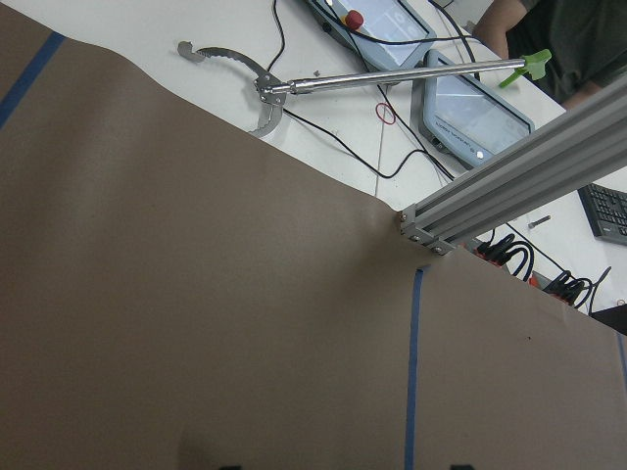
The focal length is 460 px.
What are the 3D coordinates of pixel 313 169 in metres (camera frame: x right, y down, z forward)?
(0.000, -0.070, 0.470)

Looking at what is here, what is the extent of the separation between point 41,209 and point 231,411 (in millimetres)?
196

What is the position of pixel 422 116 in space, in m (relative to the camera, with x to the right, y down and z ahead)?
(0.189, -0.211, 0.791)

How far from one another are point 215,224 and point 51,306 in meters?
0.136

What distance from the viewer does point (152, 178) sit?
0.370 meters

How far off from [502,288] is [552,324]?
0.318 ft

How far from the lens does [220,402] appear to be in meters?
0.331

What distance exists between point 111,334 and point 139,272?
0.160 feet

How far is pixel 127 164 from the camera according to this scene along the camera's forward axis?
363 mm

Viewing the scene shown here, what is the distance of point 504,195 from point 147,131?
32.0 cm

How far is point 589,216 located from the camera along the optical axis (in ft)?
3.286

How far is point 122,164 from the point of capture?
361mm

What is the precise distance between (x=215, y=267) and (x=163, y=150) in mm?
110

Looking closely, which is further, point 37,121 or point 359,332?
point 359,332

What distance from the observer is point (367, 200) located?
494 millimetres

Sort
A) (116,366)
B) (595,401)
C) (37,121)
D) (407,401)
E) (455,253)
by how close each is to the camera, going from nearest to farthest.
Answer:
(116,366), (37,121), (407,401), (455,253), (595,401)

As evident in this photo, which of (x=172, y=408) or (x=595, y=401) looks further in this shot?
(x=595, y=401)

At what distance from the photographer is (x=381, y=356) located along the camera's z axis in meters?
0.426

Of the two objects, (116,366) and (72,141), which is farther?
(72,141)

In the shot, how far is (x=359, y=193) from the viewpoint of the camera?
0.490 m

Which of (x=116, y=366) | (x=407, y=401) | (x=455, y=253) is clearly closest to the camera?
(x=116, y=366)

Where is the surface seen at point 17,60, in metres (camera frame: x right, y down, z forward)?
(-0.227, -0.136, 0.346)

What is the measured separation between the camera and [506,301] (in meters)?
0.564
